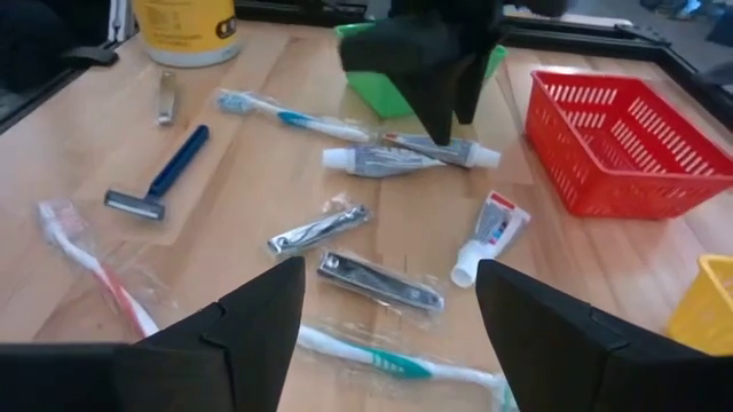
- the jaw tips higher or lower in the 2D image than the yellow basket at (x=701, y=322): higher
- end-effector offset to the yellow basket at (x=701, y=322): 17 centimetres to the right, 7 centimetres down and 7 centimetres forward
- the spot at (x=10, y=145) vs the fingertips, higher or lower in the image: higher
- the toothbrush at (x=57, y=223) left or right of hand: left
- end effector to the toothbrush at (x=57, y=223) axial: 13 centimetres
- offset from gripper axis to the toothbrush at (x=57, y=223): 21 centimetres to the left and 4 centimetres down
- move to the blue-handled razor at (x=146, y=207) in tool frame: 16 centimetres to the left, 3 centimetres down and 14 centimetres forward
